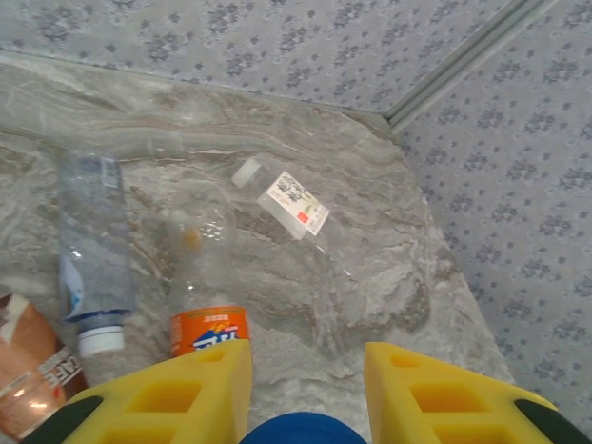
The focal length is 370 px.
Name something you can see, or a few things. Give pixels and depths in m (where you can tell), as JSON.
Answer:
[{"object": "orange-labelled bottle", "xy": [210, 311], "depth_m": 0.321}, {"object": "blue cap", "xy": [303, 432]}, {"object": "white-labelled bottle", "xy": [287, 201], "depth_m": 0.458}, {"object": "clear white-capped bottle", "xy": [92, 263]}]

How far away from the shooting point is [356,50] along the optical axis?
618 mm

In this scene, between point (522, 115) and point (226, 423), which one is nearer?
point (226, 423)

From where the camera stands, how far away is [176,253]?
40.1 centimetres

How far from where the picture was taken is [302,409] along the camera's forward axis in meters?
0.402

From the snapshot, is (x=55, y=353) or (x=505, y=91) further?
(x=505, y=91)

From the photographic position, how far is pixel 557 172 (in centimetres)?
63.1

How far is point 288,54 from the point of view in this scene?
22.43 inches

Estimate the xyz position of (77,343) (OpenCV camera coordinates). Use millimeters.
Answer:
(-183, 102, 314)

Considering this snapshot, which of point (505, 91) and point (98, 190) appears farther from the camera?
point (505, 91)

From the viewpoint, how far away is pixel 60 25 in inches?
16.04

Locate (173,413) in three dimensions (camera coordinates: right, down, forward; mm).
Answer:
(-20, 31, 60)

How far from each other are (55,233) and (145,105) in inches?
7.87

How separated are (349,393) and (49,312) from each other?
328mm

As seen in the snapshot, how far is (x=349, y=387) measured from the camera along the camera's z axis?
449 mm

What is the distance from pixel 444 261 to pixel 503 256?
127 millimetres

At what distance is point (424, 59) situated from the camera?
0.706 meters

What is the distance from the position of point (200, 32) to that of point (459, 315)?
0.595 metres
